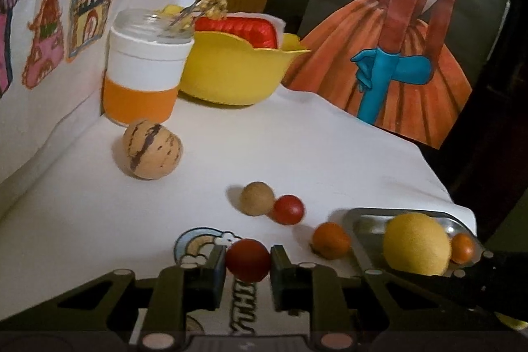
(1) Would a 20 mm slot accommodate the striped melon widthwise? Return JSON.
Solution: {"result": false}
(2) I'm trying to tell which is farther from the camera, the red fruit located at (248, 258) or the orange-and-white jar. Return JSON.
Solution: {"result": "orange-and-white jar"}
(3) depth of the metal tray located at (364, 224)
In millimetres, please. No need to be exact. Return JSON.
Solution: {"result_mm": 261}
